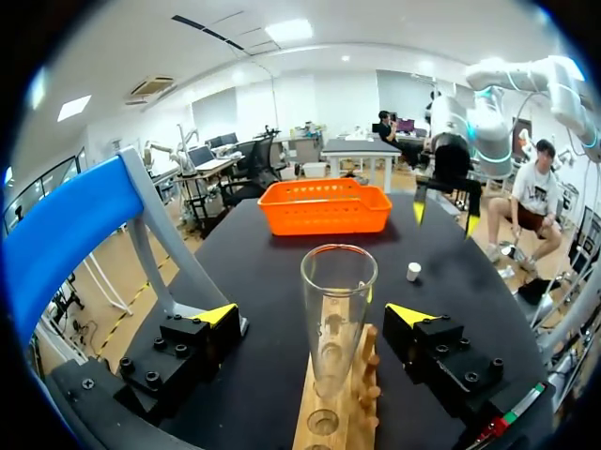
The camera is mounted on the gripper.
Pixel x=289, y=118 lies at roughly fifteen feet from the camera.
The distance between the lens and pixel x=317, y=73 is twelve feet.
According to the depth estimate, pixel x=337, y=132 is fifteen feet from the camera.
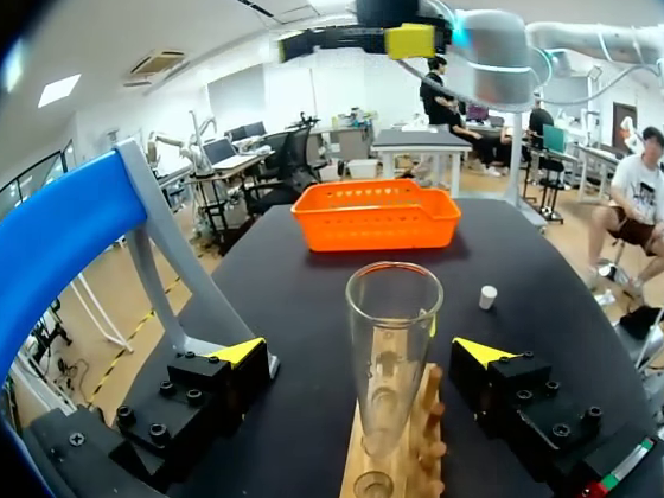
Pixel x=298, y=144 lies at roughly six feet from the camera.
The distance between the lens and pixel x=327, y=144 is thirteen feet.
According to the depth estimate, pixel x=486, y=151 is eleven feet from the camera.
